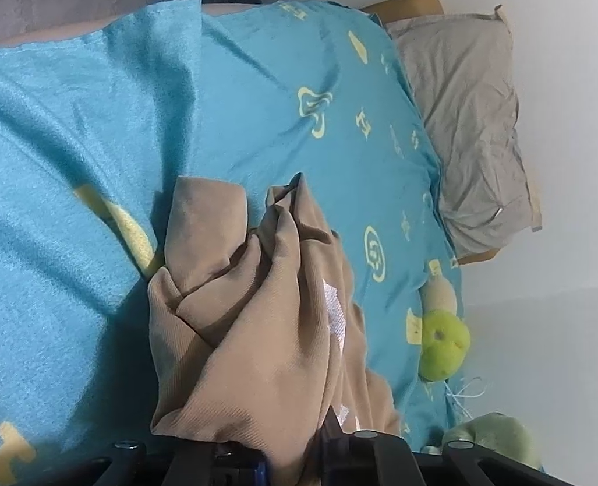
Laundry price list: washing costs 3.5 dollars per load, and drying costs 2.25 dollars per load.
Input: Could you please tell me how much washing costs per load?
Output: 3.5 dollars
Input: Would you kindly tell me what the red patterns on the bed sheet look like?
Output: The patterns on the sheet are actually yellow, not red, and they include letter-like shapes and outlined figures.
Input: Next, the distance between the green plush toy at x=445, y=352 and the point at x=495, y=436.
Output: Straight line: 16.9 cm.
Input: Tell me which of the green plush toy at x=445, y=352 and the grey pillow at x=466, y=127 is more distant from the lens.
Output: I think the grey pillow.
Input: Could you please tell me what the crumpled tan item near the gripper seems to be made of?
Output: Soft woven fabric
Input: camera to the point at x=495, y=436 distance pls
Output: It's about 58.1 cm away.
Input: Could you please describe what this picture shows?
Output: A crumpled tan cloth is at a dark gripper on a bed with a blue, yellow-patterned sheet, with a greyish pillow and some soft, toy-like objects near a pale wall.
